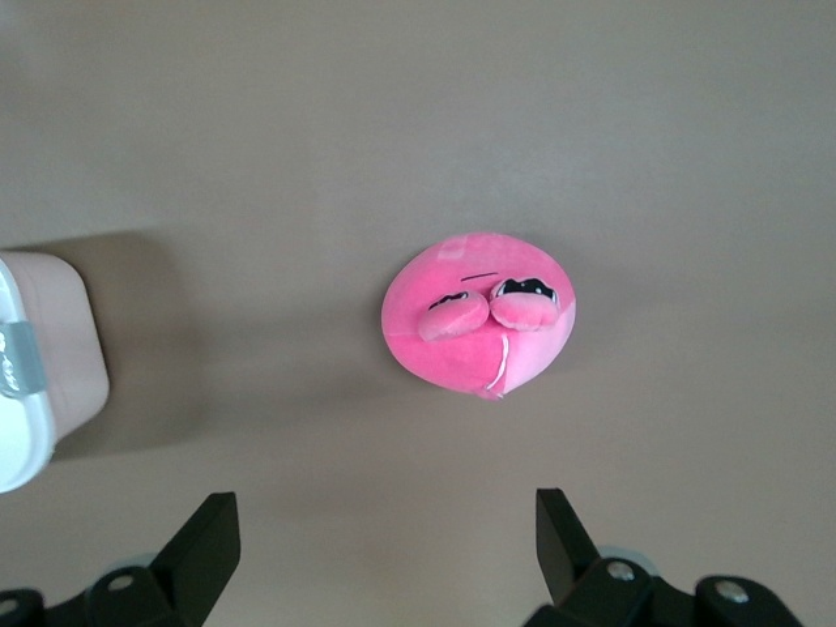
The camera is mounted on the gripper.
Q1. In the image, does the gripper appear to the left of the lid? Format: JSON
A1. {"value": false}

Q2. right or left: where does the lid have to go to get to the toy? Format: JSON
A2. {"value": "right"}

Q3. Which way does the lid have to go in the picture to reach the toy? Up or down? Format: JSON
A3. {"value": "up"}

